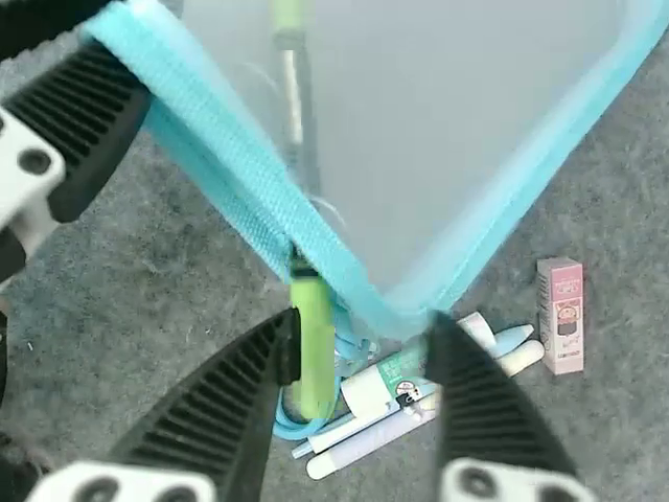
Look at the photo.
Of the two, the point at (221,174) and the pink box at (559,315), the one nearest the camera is the point at (221,174).
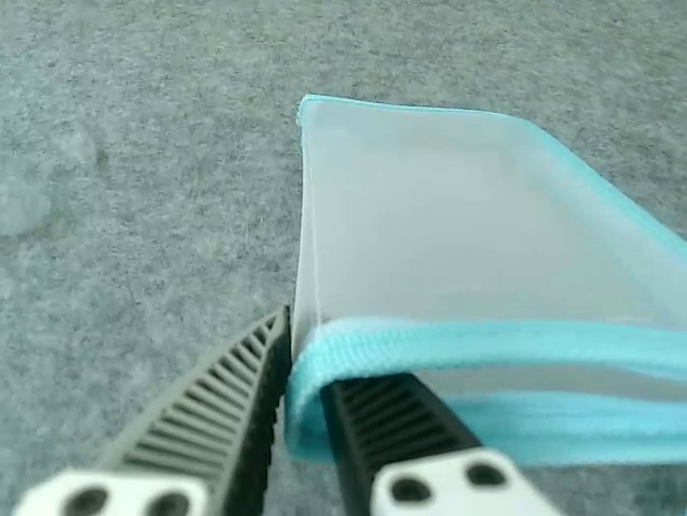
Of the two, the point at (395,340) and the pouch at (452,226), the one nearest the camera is the point at (395,340).
